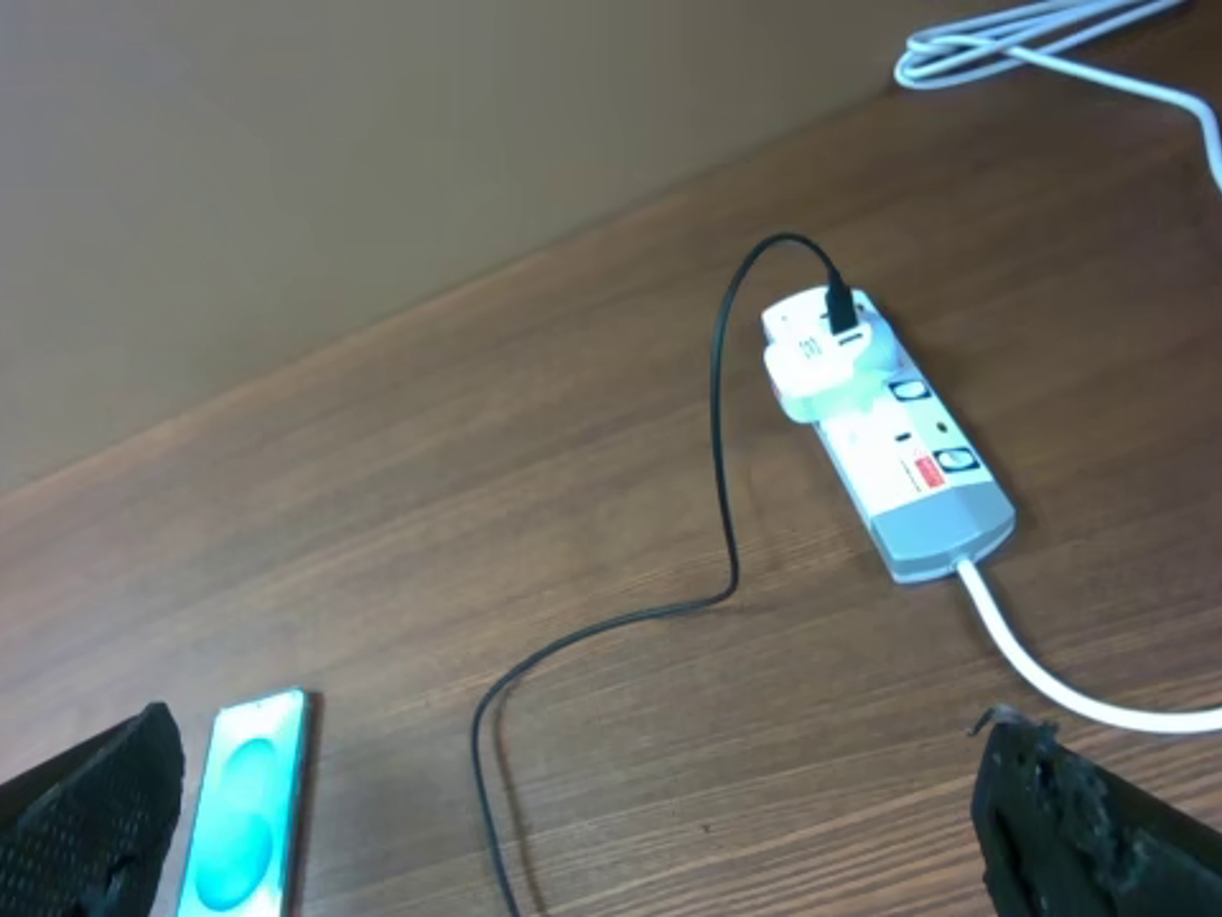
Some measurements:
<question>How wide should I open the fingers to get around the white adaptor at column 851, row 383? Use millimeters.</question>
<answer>Approximately 68 millimeters.</answer>
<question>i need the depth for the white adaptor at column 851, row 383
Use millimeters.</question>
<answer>The depth is 449 millimeters.</answer>
